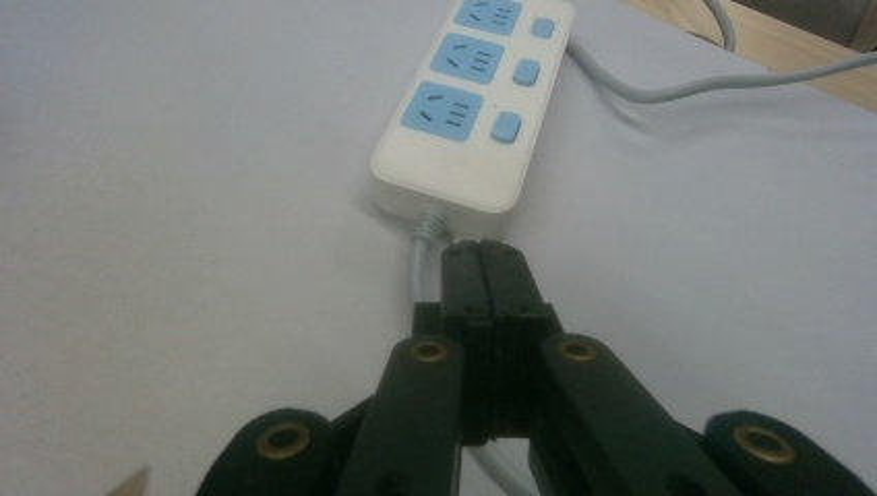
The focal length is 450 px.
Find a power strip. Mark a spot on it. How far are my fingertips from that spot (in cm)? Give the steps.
Where the fingertips would meet: at (473, 274), depth ≈ 11.2 cm
Power strip: at (451, 156), depth ≈ 21.1 cm
Ahead = object depth - fingertip depth = 21.1 - 11.2 = 9.9 cm
Right of the fingertips ≈ -0.2 cm
Down from the fingertips ≈ -5.0 cm
Distance = sqrt(ahead^2 + right^2 + down^2) = sqrt(9.9^2 + (-0.2)^2 + (-5.0)^2) = 11.1 cm
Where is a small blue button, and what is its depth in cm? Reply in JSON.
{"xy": [507, 125], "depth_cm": 22.0}
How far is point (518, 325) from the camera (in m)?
0.08
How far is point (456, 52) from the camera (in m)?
0.25
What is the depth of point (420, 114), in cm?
22.3
